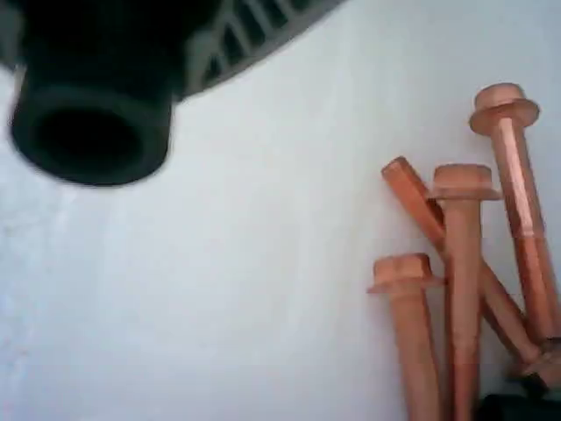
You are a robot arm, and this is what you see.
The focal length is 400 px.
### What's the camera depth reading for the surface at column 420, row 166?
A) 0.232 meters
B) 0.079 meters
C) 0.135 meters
A

